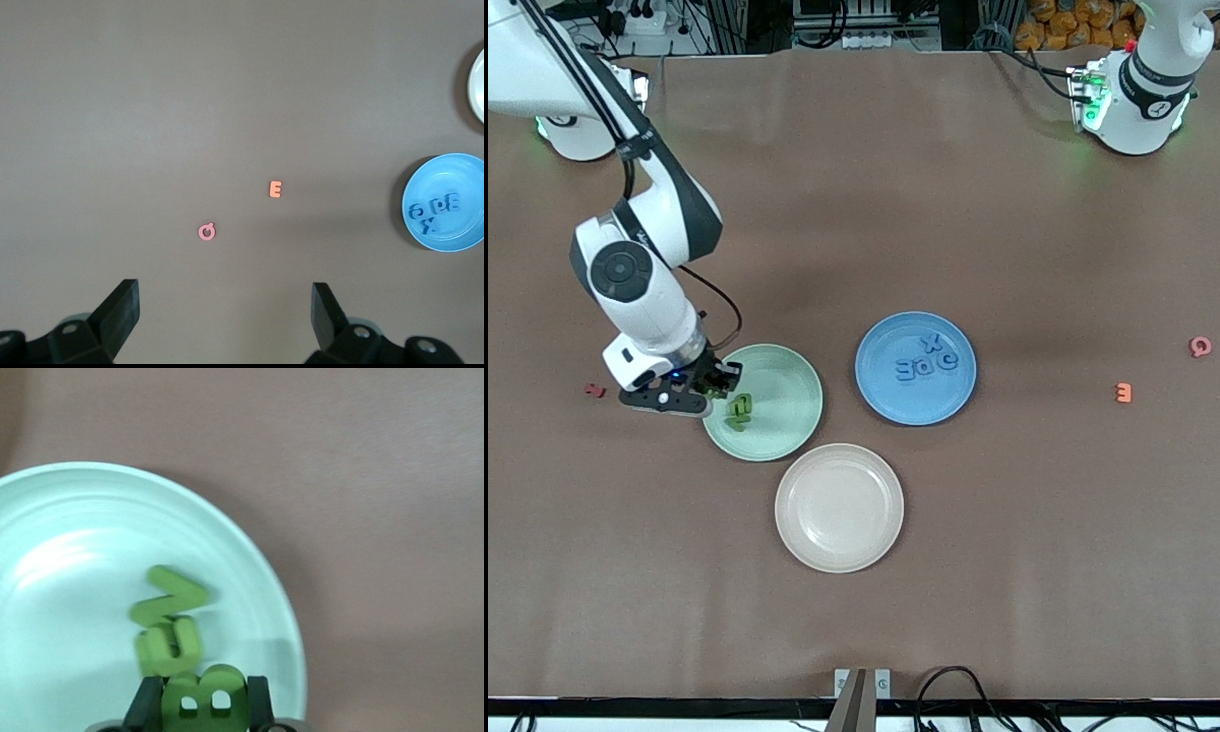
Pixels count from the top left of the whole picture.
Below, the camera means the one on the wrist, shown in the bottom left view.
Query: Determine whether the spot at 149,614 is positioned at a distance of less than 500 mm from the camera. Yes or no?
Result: Yes
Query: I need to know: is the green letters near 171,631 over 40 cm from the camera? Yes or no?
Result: No
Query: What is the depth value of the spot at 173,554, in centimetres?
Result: 21.4 cm
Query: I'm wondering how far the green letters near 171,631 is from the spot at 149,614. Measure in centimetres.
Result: 1.4 cm
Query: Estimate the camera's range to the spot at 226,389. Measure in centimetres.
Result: 21.2 cm
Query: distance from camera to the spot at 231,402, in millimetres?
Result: 213 mm
